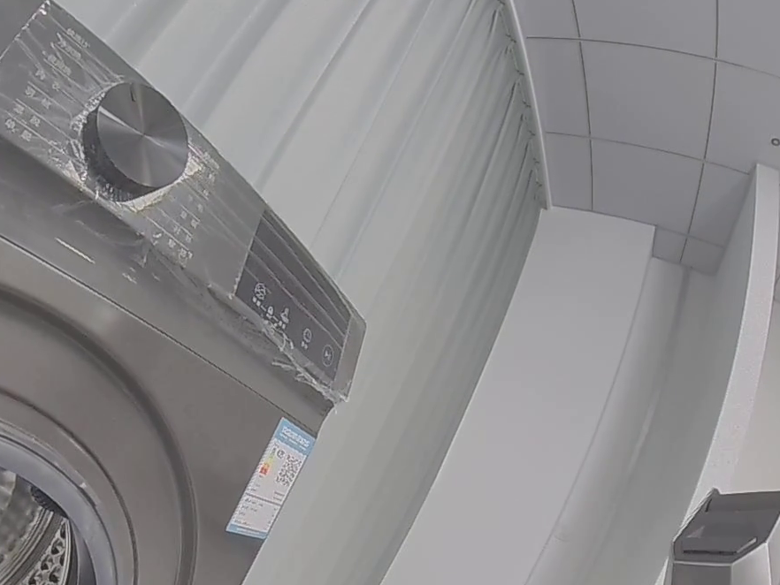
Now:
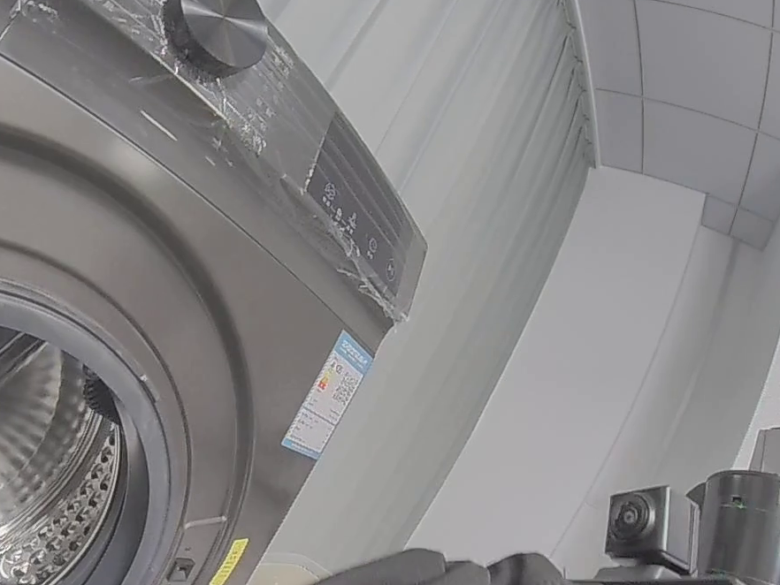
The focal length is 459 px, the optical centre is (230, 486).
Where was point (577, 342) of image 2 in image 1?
[535, 381]
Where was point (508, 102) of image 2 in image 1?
[457, 154]
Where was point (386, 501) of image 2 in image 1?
[354, 549]
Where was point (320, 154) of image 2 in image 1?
[248, 255]
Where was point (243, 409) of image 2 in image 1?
[185, 502]
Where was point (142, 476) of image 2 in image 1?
[90, 572]
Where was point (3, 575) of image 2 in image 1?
out of view
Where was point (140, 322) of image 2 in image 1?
[77, 433]
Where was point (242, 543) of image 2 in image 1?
out of view
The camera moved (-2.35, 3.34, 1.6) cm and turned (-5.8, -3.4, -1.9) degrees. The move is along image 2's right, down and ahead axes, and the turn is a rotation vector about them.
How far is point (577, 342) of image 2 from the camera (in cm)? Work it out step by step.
Match in image 1: (535, 381)
Lens distortion: too large to triangulate
Depth ≈ 206.1 cm
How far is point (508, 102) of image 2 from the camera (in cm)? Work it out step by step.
Match in image 1: (457, 154)
Lens distortion: too large to triangulate
Depth ≈ 120.7 cm
